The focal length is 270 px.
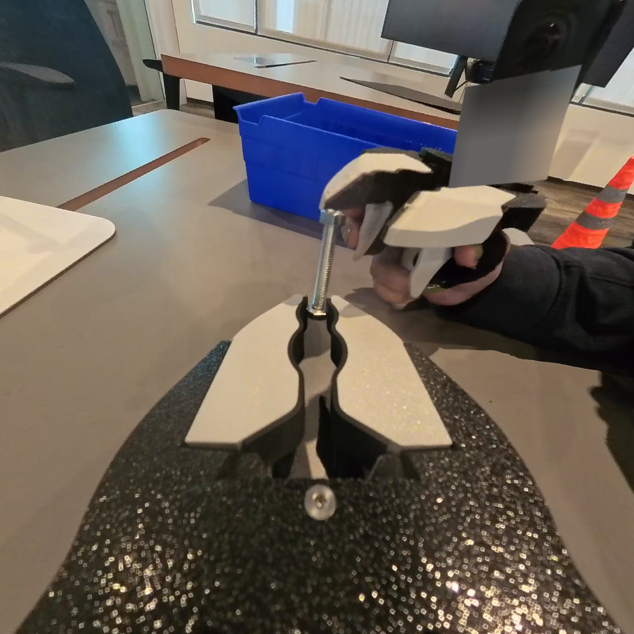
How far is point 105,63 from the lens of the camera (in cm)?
88.8

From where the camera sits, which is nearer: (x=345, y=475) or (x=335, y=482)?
(x=335, y=482)

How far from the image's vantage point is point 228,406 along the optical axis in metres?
0.07

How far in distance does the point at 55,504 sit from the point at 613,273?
391 millimetres

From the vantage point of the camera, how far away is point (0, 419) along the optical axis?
144 mm

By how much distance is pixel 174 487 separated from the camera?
55 mm

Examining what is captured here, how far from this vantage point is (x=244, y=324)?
215mm

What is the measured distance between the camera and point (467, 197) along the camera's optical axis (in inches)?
4.35

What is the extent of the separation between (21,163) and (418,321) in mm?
523

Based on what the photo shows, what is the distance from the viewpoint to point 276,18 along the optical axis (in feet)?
9.49

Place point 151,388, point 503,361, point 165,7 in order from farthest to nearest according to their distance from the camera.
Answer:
1. point 165,7
2. point 503,361
3. point 151,388

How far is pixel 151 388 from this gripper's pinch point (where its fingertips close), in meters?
0.12

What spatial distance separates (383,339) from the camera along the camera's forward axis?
9.7 cm

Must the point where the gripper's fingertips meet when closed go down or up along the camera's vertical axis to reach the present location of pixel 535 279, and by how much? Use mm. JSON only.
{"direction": "up", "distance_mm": 21}

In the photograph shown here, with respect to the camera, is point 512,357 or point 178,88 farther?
point 178,88

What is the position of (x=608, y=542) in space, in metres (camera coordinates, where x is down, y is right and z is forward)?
(0.124, 0.161, 0.147)

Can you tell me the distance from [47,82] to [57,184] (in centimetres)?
41.9

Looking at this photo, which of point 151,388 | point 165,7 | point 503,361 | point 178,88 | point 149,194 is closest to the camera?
point 151,388

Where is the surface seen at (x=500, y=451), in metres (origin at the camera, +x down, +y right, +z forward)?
(0.031, 0.043, 0.062)

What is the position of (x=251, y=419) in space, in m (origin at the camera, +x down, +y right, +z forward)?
(0.027, -0.017, 0.069)

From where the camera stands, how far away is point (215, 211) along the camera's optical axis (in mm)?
334

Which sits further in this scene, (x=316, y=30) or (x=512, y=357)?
(x=316, y=30)

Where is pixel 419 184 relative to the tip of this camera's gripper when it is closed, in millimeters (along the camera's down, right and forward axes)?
(-64, 56, 2)

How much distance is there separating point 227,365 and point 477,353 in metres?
0.23

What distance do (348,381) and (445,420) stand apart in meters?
0.03

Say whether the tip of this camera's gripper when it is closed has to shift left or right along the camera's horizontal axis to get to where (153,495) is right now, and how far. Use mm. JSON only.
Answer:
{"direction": "left", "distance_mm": 33}

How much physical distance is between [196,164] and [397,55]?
3.79 m
